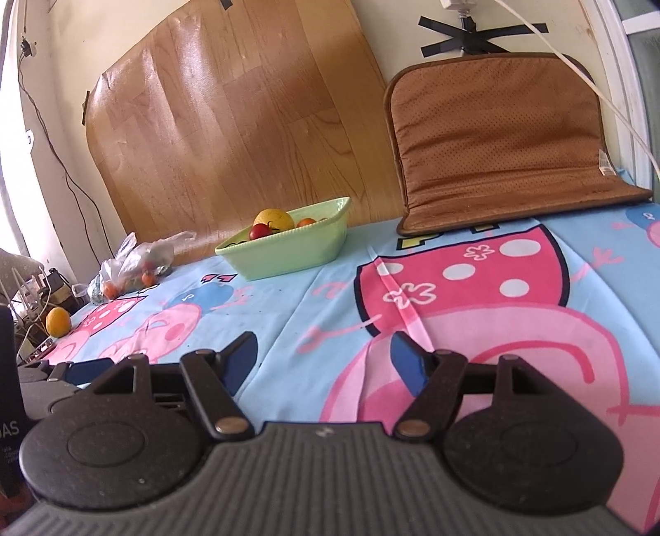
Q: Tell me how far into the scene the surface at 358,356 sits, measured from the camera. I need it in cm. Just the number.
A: 19.0
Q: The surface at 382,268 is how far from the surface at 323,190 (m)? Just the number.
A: 0.281
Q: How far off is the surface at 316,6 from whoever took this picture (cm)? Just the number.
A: 35.8
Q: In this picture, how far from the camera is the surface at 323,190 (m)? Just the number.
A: 0.532
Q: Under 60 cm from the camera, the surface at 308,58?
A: yes
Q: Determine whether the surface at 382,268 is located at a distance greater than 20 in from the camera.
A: no
